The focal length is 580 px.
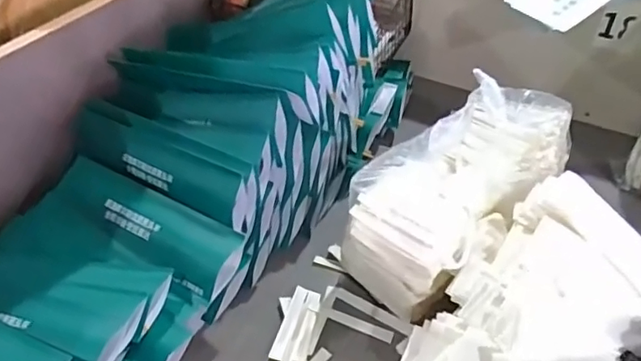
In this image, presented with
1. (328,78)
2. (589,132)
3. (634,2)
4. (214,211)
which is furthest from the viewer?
(589,132)

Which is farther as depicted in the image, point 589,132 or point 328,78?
point 589,132

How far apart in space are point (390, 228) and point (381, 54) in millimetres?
380

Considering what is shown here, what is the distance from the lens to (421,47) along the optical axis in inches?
34.91

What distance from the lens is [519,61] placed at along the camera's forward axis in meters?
0.84

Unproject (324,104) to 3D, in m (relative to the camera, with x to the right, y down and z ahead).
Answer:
(0.005, -0.086, 0.650)

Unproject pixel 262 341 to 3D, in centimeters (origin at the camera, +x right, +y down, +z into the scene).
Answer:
(-5.8, 16.1, 58.0)

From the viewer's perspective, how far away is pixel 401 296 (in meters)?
0.56

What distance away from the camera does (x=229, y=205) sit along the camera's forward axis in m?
0.56

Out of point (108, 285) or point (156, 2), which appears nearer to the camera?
point (108, 285)

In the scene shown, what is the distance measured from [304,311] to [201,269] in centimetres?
12.3

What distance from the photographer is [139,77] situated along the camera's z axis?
2.260ft

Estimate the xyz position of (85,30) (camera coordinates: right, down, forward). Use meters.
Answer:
(-0.279, -0.178, 0.684)

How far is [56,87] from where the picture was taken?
0.68 m

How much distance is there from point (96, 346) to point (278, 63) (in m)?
0.33

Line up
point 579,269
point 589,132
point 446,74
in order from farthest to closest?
point 446,74, point 589,132, point 579,269

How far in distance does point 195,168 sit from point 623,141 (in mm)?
575

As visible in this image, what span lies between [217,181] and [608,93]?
0.55 metres

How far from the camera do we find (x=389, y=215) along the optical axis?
0.54 meters

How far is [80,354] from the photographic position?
464 millimetres

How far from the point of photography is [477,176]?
1.920ft

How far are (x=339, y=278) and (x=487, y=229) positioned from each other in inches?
6.63

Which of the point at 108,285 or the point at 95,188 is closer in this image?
the point at 108,285
